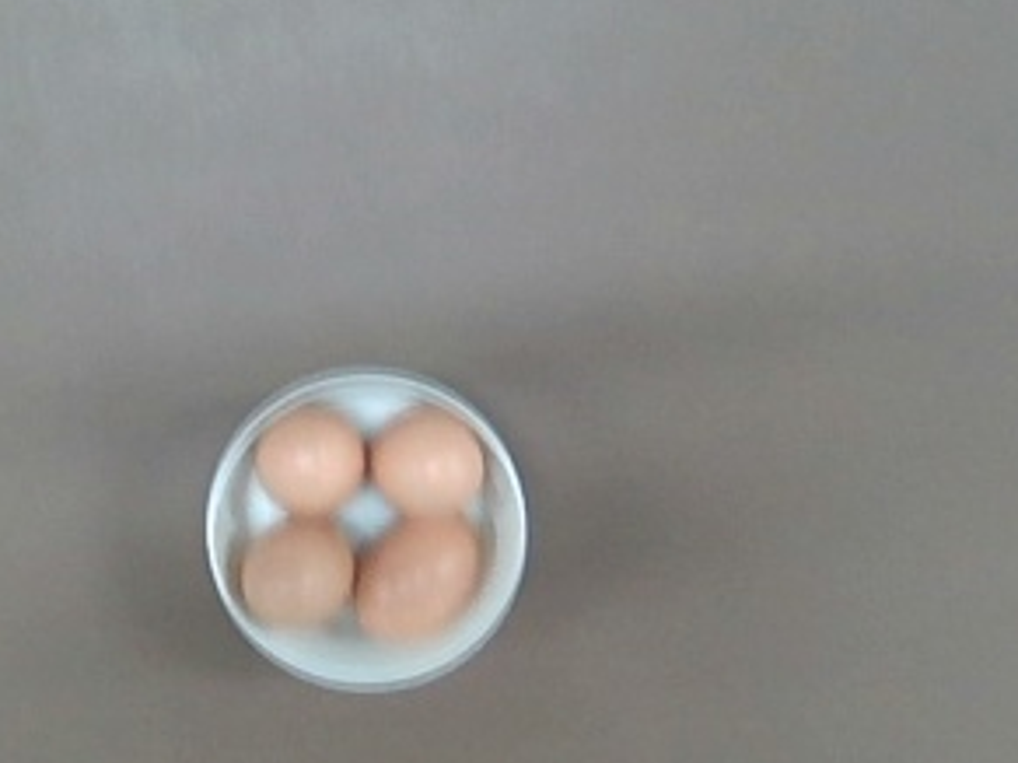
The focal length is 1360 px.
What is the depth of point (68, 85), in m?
0.524
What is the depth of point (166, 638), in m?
0.558
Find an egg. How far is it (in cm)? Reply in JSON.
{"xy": [425, 565], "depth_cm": 50.4}
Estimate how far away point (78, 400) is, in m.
0.543
